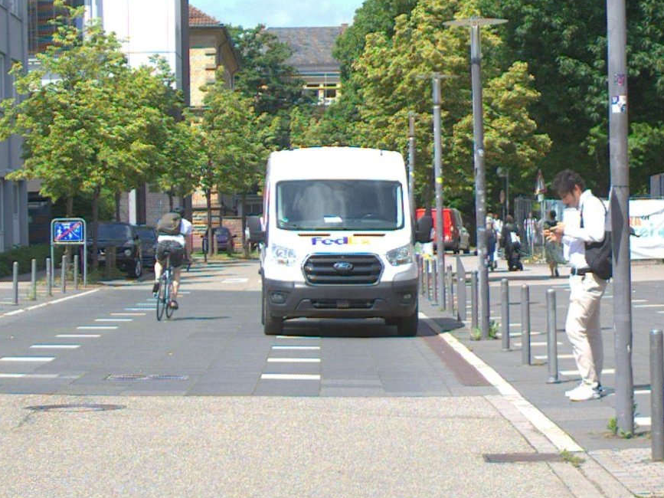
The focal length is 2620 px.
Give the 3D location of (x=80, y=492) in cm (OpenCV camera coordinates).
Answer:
(-135, 129, 1404)

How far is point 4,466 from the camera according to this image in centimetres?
1542

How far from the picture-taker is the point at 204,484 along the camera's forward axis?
14485mm

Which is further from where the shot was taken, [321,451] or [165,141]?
[165,141]

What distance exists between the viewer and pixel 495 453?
53.6ft

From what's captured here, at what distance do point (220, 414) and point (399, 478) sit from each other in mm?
4555

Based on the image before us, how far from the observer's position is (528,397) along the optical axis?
69.6 ft

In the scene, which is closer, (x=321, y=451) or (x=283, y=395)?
(x=321, y=451)

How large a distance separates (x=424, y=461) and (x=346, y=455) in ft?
1.84

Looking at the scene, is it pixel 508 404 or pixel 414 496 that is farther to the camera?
pixel 508 404

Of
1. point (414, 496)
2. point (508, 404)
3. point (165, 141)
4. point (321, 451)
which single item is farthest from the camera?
point (165, 141)

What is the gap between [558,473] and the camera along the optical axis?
15149mm

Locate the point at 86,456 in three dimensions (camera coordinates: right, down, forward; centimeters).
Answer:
(-150, 125, 1596)

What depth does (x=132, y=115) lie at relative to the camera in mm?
61698

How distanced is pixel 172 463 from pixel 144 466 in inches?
9.4

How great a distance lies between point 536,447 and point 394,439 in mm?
1114

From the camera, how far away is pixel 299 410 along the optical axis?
19.9 metres

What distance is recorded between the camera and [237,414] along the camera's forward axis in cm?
1936

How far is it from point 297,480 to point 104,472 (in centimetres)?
114

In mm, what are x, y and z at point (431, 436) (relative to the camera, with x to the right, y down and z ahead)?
(661, 1237, 17437)

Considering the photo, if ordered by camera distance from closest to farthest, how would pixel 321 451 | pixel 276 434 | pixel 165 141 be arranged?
1. pixel 321 451
2. pixel 276 434
3. pixel 165 141

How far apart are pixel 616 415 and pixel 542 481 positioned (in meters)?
4.38

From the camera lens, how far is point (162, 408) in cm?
1989
